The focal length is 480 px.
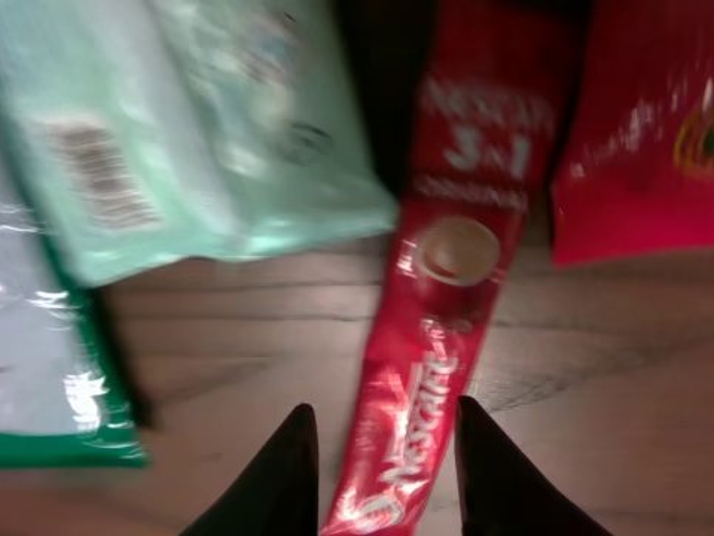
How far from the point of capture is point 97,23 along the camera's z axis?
0.286 ft

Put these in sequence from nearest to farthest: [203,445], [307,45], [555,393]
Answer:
[307,45] < [555,393] < [203,445]

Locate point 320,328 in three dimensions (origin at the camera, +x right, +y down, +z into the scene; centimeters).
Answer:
(-1.0, 1.7, 13.4)

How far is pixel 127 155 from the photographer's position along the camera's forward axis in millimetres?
100

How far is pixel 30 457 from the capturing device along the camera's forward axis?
5.88 inches

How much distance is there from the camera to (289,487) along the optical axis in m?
0.069

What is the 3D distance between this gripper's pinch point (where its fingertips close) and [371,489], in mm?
52

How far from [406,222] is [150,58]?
0.194 feet

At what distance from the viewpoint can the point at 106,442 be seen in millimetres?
144

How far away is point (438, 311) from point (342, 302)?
1.09 inches

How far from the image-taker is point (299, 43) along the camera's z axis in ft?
0.280

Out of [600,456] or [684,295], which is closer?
[684,295]

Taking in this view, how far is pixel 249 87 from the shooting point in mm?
89

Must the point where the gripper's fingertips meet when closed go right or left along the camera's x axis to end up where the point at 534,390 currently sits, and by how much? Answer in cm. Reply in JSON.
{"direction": "right", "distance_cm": 4.6}

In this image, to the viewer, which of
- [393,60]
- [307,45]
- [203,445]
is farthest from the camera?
[203,445]

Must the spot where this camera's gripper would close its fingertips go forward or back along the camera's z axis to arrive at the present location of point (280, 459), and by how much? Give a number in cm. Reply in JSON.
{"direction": "back", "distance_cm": 2.4}

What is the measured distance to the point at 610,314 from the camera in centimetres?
12.0

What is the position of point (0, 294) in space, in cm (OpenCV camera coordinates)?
(-9.2, 0.7, 12.7)

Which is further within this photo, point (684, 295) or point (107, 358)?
point (107, 358)

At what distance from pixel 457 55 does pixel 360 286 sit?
60 mm

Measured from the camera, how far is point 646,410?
5.08 inches

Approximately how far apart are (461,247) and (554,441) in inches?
2.77

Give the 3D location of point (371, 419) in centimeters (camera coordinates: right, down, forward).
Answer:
(0.4, 4.1, 13.1)

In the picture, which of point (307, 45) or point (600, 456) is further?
point (600, 456)

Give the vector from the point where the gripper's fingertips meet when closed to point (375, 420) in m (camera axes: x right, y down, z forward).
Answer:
(0.002, 0.007, 0.036)

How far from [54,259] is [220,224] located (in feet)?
0.161

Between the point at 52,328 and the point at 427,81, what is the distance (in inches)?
4.50
